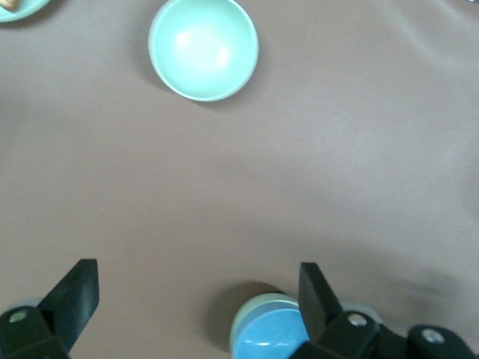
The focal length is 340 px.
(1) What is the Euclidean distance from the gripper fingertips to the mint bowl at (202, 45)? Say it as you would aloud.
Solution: fifteen inches
